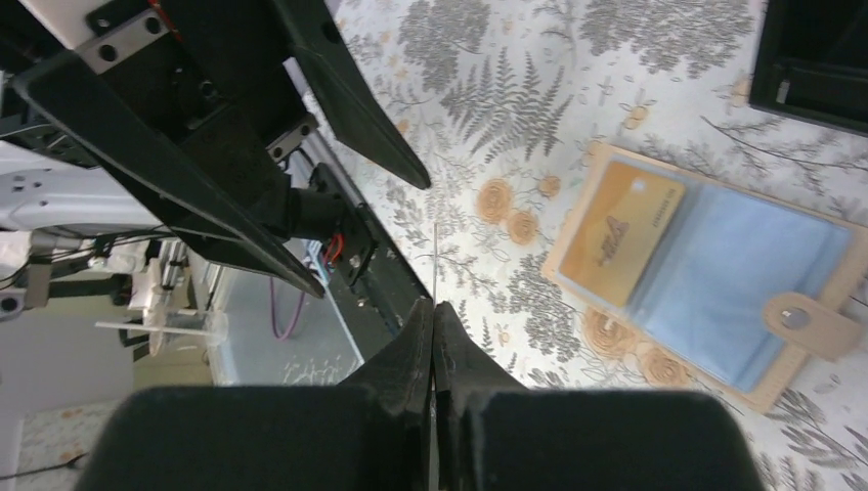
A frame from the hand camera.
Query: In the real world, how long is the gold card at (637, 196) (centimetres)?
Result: 9 centimetres or so.
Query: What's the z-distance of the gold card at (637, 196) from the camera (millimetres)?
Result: Close to 284 millimetres.
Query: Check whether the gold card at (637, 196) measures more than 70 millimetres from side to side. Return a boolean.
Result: False
